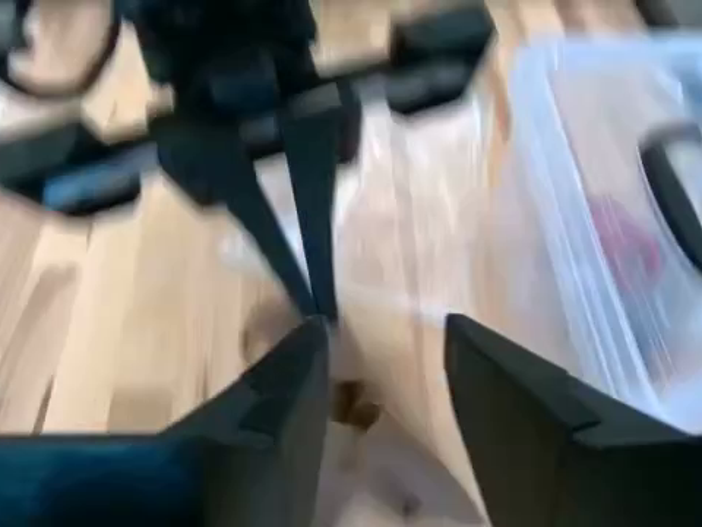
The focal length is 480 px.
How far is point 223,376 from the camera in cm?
33.8

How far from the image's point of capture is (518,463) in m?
0.072

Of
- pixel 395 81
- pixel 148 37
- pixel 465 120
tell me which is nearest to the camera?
pixel 148 37

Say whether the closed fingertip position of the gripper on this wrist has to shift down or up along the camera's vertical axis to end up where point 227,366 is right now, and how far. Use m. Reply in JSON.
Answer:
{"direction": "down", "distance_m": 0.057}

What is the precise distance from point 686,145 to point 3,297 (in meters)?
0.472

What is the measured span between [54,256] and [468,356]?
39.6 centimetres

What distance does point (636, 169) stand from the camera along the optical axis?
0.246 m

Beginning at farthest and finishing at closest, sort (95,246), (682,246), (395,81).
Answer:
(95,246) → (682,246) → (395,81)

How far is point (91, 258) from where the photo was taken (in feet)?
1.255

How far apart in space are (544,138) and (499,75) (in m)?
0.282

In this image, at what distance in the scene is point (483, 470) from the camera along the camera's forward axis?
0.279 ft

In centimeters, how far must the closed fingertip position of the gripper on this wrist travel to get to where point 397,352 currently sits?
24.7

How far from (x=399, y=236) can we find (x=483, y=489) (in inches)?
12.60

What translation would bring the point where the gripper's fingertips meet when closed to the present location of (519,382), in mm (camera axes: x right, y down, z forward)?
(17, 0, -37)

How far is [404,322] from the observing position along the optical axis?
36.2cm

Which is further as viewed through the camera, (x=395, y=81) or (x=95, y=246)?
(x=95, y=246)

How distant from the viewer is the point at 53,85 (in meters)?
0.481

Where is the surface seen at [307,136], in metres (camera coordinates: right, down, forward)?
(-0.015, -0.042, 0.158)

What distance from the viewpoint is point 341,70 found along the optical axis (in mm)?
166

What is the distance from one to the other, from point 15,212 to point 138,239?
0.116 metres

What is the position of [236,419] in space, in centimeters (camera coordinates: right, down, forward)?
(-1.5, 2.0, 6.1)

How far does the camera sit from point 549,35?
53.3cm

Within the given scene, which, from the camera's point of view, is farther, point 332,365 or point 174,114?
point 332,365

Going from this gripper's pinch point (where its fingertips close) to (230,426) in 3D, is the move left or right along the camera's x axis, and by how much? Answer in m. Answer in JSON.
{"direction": "left", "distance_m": 0.023}

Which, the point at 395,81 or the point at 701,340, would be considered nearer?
the point at 395,81

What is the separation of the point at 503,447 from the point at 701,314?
18.4 centimetres

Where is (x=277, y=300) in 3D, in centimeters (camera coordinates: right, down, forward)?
(-5.8, 2.9, 36.8)
